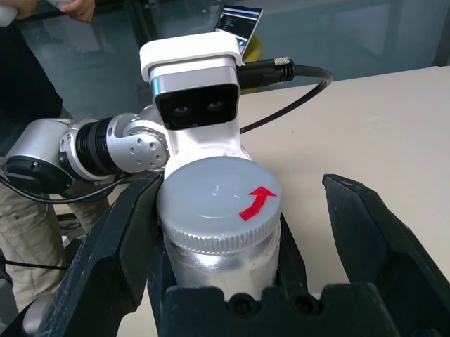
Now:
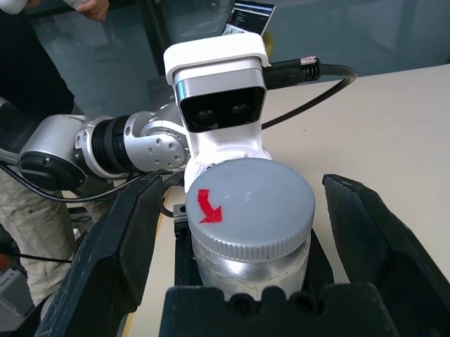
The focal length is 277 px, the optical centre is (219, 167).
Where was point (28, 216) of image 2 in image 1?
[14, 222]
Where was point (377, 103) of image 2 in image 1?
[364, 104]
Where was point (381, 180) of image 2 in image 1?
[367, 178]
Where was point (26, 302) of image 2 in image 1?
[12, 311]
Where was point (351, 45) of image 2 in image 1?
[340, 50]
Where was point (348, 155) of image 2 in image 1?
[334, 155]
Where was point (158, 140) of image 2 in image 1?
[139, 139]
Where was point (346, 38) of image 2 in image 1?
[335, 42]
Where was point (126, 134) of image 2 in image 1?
[108, 135]
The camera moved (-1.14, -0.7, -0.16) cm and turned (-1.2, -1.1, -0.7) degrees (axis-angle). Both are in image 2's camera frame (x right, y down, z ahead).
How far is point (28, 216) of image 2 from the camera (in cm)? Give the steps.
Match in image 1: (14, 222)
Lens distortion: small
Corrected for the turn = (14, 222) rotated by (1.2, 1.1, 0.7) degrees = (22, 213)
Shift in x = 22 − 28 = -6 px, too small to triangulate
Depth by eye ≈ 64.2 cm
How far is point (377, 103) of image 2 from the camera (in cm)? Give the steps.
Match in image 1: (364, 104)
Lens distortion: small
Corrected for the turn = (364, 104) rotated by (1.2, 1.1, 0.7) degrees = (372, 99)
Shift in x = 372 − 377 = -5 px, too small to triangulate
Depth by eye ≈ 55.0 cm
